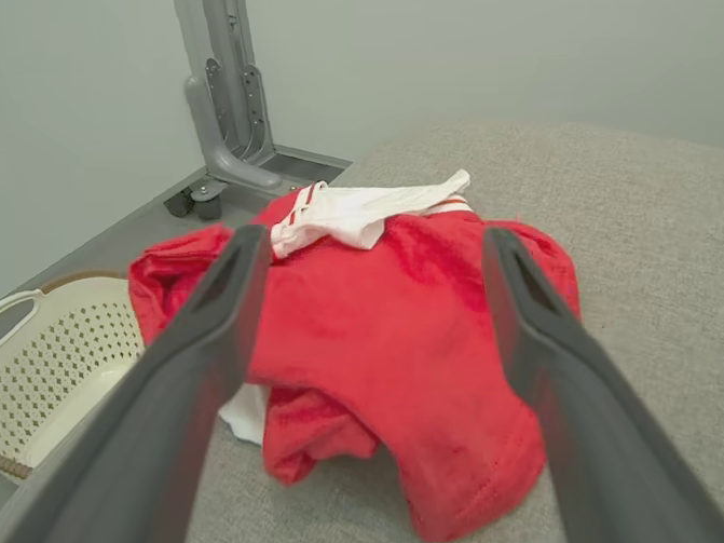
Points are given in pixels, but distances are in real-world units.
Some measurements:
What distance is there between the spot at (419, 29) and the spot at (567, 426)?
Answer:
About 0.794 m.
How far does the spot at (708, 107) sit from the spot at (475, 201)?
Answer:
About 0.486 m.
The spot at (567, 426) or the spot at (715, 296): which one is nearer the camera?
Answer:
The spot at (567, 426).
